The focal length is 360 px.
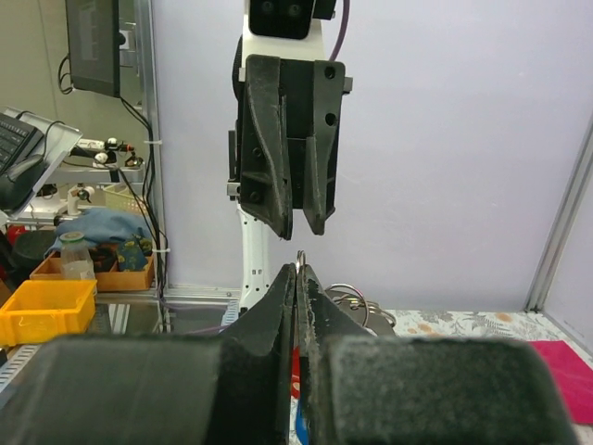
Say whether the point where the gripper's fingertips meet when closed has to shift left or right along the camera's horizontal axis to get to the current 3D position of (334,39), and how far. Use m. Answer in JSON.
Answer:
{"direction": "right", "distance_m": 0.074}

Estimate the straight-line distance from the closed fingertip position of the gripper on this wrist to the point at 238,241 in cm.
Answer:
77.3

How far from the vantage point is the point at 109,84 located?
609 mm

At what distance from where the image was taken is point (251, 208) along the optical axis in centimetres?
23.8

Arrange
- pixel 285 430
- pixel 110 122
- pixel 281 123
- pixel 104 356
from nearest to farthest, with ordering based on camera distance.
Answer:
pixel 104 356
pixel 285 430
pixel 281 123
pixel 110 122

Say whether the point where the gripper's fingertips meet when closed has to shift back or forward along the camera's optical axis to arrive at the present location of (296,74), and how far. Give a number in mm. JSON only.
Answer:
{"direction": "forward", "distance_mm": 90}

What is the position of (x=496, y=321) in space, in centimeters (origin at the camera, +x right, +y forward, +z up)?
(49.6, 90.8, -23.9)

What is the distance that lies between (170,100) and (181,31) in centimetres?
13.7

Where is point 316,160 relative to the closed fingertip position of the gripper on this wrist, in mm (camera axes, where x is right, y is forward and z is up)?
(10, 61, 57)

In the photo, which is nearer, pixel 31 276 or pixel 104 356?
pixel 104 356

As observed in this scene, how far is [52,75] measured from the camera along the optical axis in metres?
2.11

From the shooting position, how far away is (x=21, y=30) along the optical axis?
6.633ft

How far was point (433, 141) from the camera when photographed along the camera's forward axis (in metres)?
0.85

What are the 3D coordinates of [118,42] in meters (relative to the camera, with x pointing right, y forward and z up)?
(-0.293, 0.578, 0.297)

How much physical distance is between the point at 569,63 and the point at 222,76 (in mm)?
764

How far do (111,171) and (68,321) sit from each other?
12.70 inches

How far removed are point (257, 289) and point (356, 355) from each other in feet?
1.93

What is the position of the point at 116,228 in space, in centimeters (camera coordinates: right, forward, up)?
(-52.2, 102.6, -0.5)

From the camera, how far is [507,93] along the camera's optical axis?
81.5cm

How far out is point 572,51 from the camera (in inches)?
31.04

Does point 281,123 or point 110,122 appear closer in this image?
point 281,123

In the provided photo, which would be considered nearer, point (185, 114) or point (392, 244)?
point (185, 114)

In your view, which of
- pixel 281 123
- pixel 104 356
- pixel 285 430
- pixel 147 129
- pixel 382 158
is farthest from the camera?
pixel 382 158

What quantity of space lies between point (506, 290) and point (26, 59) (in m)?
2.67

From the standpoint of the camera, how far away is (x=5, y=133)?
2.323ft

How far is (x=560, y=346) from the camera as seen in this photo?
803 mm

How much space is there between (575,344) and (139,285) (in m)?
1.06
